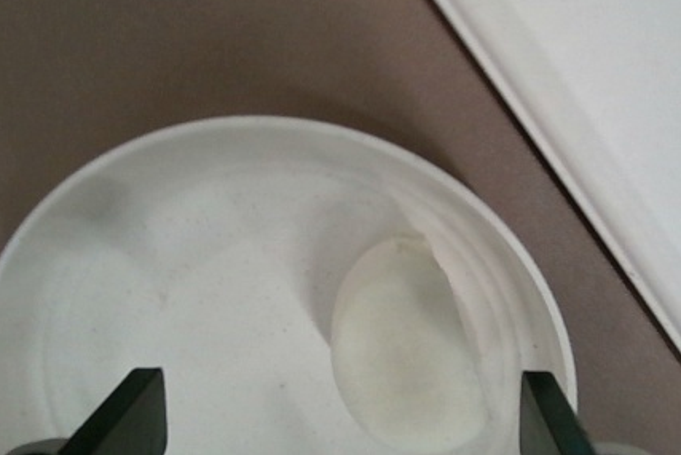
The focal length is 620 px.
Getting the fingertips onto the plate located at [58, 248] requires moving 9.5 cm left, 3.5 cm up and 3.9 cm forward.
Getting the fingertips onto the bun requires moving 1.8 cm right, 1.1 cm up and 1.7 cm forward.
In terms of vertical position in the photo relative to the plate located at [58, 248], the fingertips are further down.
